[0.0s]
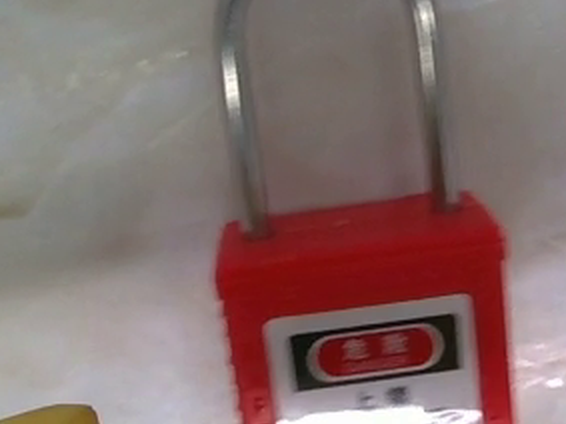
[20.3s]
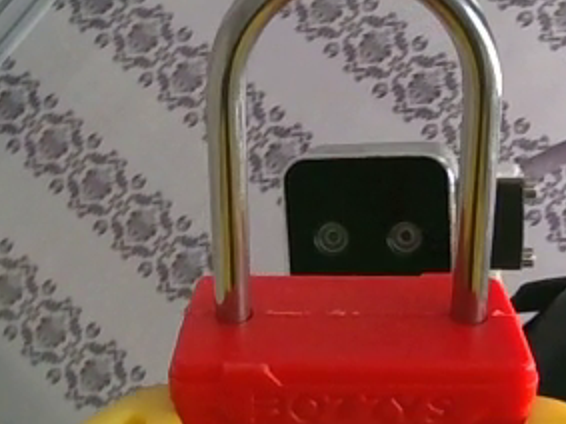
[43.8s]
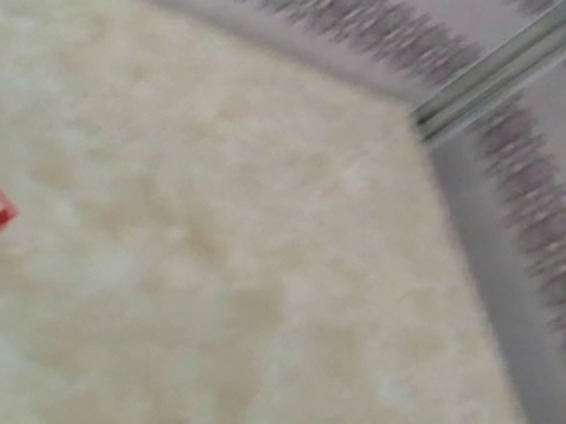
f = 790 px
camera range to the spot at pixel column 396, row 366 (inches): 24.5
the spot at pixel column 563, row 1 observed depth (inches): 30.6
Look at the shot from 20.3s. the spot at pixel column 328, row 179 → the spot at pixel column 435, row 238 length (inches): 1.2
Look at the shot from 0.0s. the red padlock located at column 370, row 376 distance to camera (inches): 4.2
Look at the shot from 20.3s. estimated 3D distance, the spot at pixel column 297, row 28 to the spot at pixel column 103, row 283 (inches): 11.9
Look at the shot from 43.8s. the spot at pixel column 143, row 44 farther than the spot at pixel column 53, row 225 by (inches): 5.4
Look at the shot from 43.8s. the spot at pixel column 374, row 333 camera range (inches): 24.6
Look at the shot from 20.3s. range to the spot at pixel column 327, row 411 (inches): 3.3
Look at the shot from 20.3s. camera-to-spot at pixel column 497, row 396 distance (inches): 3.2
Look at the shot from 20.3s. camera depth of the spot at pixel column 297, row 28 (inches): 28.9
